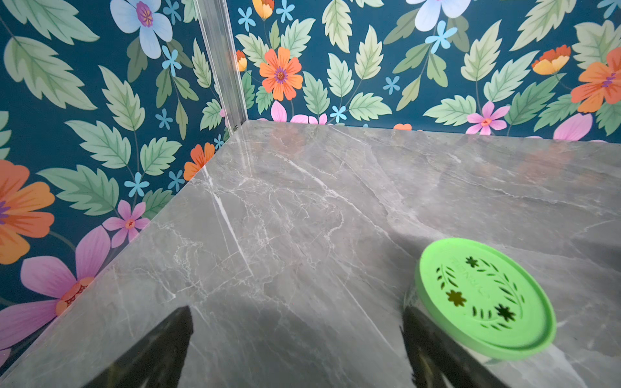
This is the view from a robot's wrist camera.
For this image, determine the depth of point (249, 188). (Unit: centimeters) 29.8 cm
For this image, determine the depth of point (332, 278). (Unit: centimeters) 19.6 cm
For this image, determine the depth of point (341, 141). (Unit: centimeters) 37.8 cm
